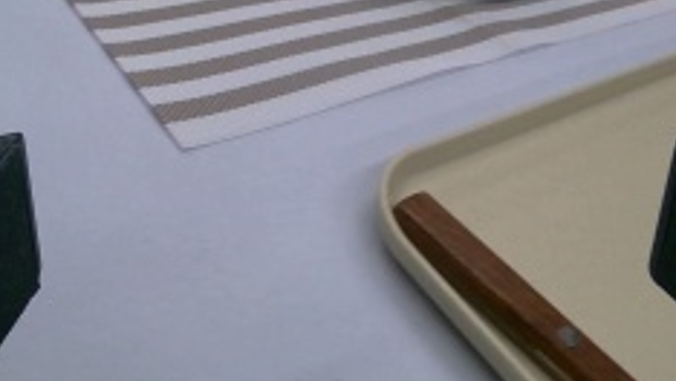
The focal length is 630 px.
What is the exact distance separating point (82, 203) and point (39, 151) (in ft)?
0.093

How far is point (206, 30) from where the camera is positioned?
0.278 meters

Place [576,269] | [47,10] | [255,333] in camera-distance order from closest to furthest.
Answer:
[255,333], [576,269], [47,10]

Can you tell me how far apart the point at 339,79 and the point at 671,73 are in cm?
18.8

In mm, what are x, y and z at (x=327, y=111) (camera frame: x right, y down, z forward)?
(-5, -33, 257)

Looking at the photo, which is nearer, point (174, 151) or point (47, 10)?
point (174, 151)

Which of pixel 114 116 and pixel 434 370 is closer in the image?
pixel 434 370

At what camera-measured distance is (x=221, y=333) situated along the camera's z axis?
0.176 metres

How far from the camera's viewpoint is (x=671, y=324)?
0.217m

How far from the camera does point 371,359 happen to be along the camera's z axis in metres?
0.182

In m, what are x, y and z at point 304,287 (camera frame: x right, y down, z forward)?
(-0.011, 0.029, 0.194)

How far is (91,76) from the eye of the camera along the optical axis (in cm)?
23.8

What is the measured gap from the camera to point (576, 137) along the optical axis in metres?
0.279

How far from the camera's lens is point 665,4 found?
426 mm

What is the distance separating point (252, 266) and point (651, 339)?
0.127 m

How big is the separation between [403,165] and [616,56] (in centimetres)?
19.4

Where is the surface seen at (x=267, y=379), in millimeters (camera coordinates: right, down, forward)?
(-19, 50, 170)

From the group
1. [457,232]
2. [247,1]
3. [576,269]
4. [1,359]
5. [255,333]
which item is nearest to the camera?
[1,359]

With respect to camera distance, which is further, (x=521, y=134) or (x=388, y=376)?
(x=521, y=134)

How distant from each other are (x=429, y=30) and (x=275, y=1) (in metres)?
0.080

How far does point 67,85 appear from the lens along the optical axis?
0.232 m

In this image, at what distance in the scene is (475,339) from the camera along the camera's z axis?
0.608 ft

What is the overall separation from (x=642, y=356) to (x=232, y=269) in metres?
0.128
